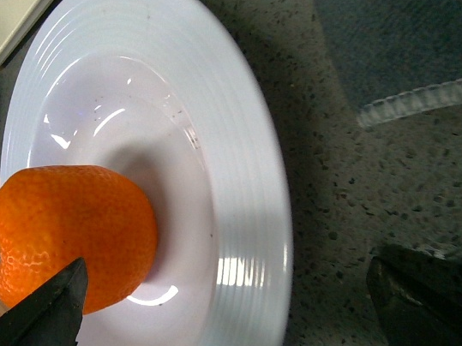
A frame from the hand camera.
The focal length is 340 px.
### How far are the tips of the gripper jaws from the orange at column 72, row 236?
Approx. 5.8 centimeters

